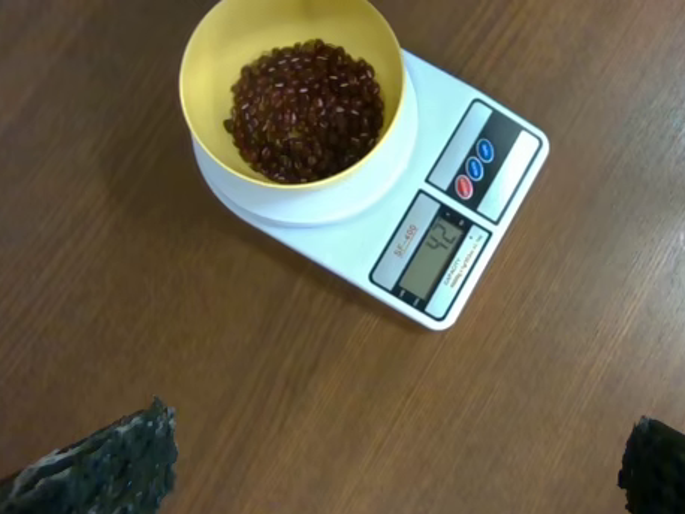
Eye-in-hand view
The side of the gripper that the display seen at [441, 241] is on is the right.
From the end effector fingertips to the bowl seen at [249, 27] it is 27.1 centimetres.
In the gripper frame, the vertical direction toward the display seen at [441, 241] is down.
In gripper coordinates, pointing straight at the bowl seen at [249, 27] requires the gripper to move up.
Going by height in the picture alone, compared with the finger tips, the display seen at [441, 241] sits higher.
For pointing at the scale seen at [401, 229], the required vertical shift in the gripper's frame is down.
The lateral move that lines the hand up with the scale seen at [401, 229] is 0.4 centimetres to the left.
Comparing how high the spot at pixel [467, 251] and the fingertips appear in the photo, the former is higher.
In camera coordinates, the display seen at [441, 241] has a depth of 31.4 centimetres.
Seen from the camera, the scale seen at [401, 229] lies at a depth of 31.1 centimetres.
